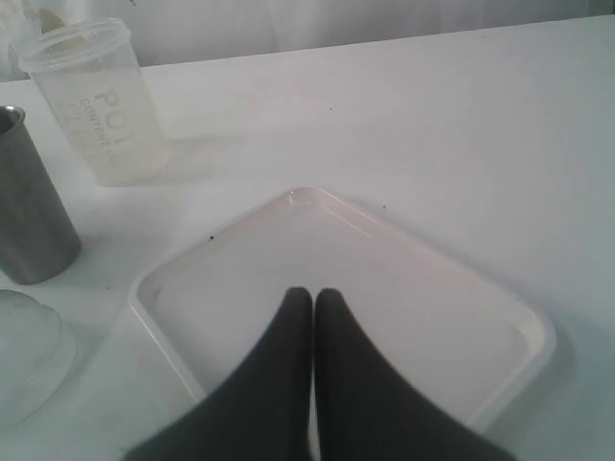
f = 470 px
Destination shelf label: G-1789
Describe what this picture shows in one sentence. An empty white tray sits on a pale surface beside a metal cup, a clear plastic container with raised lettering and a round see-through object, with dark gripper fingers in front.
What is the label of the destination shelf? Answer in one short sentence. The destination shelf label is G-1789.
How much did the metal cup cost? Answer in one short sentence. I can't tell its price from the photo.
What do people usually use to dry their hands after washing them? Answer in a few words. A towel
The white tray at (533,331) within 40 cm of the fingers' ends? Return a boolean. True
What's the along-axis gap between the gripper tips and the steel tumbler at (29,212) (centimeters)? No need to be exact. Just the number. 23
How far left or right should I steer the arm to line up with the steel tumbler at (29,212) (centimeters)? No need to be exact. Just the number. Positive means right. -20
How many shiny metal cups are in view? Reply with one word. One
